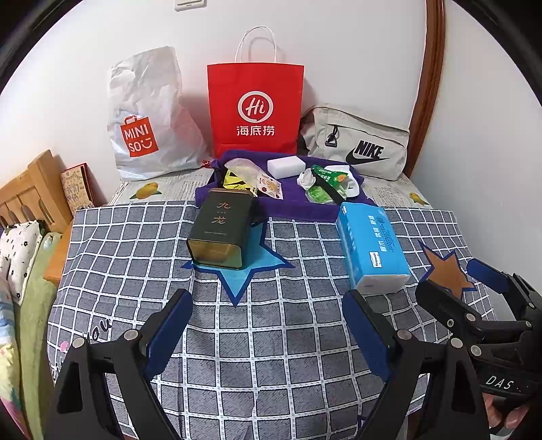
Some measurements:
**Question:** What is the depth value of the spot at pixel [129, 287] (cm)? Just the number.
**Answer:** 27.1

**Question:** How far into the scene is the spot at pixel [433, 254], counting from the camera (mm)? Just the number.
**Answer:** 351

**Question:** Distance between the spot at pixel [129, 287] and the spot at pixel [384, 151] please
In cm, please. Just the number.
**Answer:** 68.4

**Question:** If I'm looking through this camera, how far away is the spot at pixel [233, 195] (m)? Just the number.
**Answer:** 0.336

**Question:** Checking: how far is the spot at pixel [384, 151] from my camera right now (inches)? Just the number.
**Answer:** 19.6

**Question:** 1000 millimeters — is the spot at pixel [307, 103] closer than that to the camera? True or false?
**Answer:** True.

